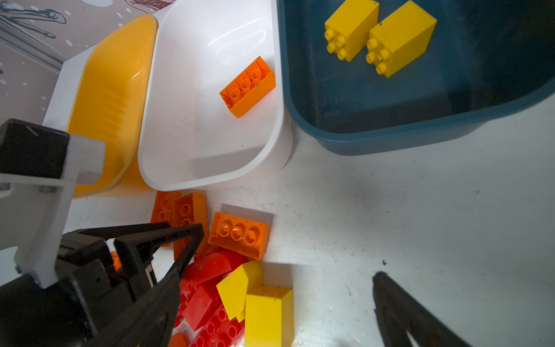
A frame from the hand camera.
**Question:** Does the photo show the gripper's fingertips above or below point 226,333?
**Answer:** Above.

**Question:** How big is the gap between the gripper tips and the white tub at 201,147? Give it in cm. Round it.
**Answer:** 21 centimeters.

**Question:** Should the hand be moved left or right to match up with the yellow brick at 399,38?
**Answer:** Right.

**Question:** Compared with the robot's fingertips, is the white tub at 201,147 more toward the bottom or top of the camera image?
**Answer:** Top.

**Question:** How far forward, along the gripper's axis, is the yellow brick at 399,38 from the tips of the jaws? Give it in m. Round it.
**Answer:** 0.13 meters.

